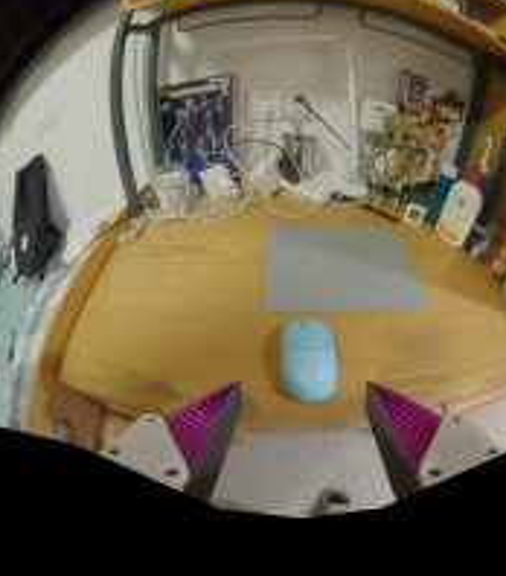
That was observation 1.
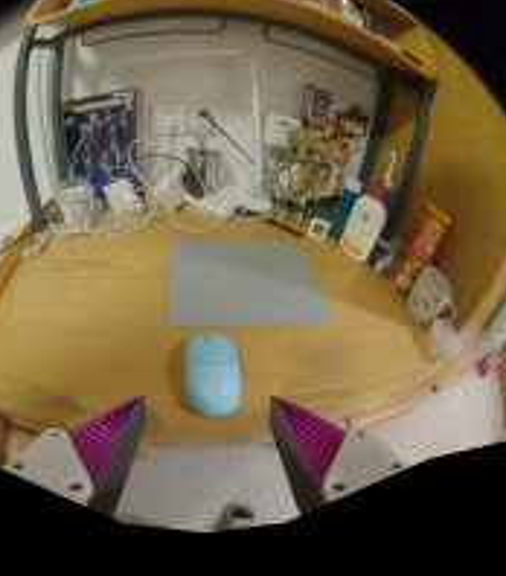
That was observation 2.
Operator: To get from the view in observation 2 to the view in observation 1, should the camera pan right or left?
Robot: left
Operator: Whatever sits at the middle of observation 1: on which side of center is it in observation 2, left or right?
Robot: left
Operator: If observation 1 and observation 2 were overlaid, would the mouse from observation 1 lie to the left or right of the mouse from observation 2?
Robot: right
